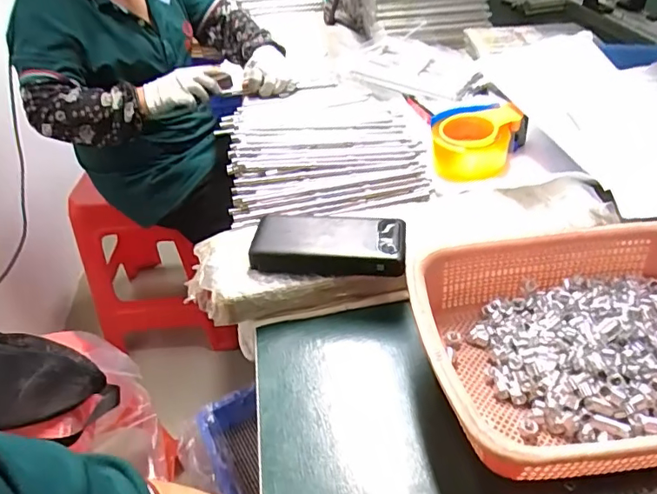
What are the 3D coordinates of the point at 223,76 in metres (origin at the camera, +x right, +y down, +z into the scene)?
(-0.188, -0.306, 0.920)

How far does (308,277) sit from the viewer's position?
502 mm

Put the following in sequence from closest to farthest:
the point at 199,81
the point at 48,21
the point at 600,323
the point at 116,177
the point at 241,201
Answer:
the point at 600,323
the point at 241,201
the point at 48,21
the point at 199,81
the point at 116,177

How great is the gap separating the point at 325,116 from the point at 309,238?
275mm

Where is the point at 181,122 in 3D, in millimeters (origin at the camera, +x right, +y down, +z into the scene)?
(-301, -255, 1045)

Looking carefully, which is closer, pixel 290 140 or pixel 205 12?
pixel 290 140

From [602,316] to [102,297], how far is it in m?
1.198

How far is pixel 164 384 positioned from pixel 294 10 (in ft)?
3.653

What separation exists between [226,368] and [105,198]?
630 mm

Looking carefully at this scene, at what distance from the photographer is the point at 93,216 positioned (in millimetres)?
1159

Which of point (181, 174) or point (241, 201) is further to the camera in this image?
point (181, 174)

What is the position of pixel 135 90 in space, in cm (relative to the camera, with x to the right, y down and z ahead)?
(-33.8, -27.4, 89.3)

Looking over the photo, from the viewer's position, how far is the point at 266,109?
88.4cm

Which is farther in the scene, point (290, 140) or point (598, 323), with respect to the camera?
point (290, 140)

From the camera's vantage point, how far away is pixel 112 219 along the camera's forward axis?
1.158 m

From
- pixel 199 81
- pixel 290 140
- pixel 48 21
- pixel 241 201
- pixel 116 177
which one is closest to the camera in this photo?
pixel 241 201

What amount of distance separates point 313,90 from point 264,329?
583 mm

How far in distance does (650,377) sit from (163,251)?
4.831ft

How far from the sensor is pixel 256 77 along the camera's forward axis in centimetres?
91.7

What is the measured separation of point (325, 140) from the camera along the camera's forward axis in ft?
2.172

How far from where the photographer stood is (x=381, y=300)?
0.526 m

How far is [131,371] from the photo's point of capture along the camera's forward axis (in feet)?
3.009

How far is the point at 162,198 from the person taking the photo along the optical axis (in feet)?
3.501
